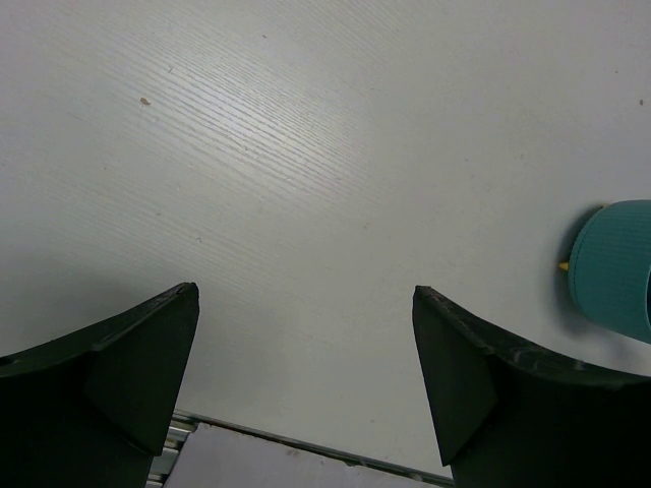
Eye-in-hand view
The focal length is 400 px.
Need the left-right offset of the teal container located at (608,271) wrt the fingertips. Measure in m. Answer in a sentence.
The arm's lateral step to align the jaws with the teal container is 0.289 meters to the right.
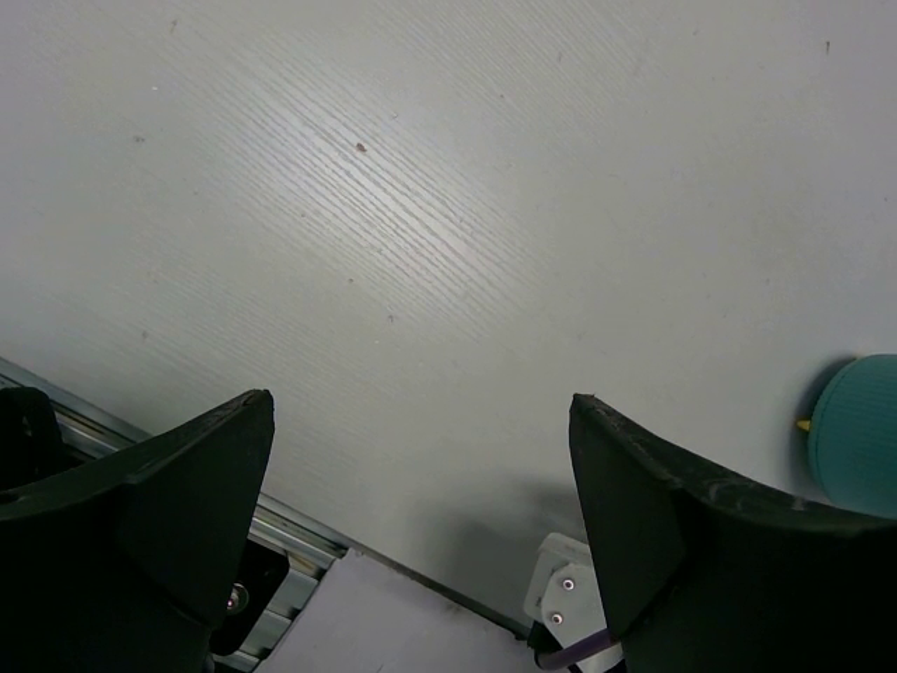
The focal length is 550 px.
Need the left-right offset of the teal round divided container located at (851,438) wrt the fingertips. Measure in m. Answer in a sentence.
The arm's lateral step to align the jaws with the teal round divided container is 0.337 meters to the right.
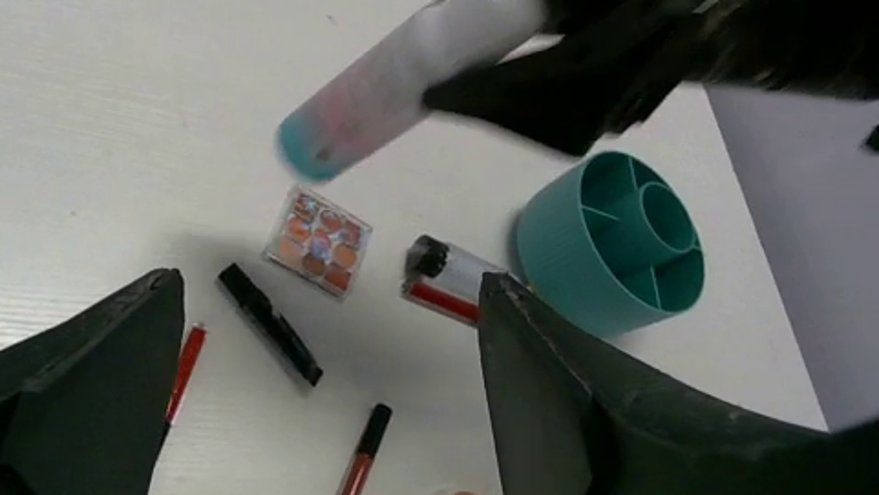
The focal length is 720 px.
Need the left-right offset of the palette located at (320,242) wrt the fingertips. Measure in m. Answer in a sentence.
The arm's lateral step to align the jaws with the palette located at (320,242) is 0.021 meters to the left.
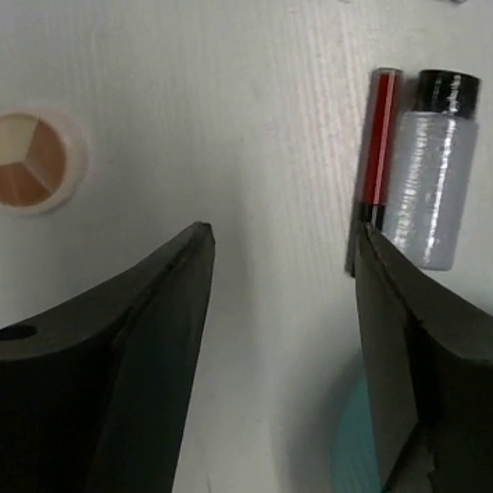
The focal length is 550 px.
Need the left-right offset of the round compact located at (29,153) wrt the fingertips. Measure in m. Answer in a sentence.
The arm's lateral step to align the jaws with the round compact located at (29,153) is 0.117 meters to the left.
